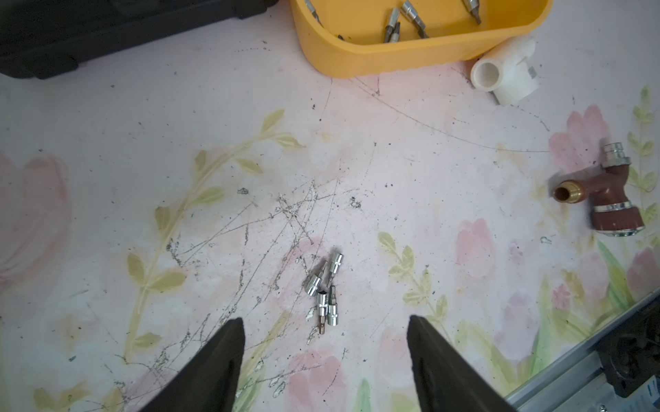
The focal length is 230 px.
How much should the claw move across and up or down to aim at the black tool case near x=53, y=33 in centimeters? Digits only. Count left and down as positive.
(18.3, -11.2)
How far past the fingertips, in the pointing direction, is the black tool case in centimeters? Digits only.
12.4
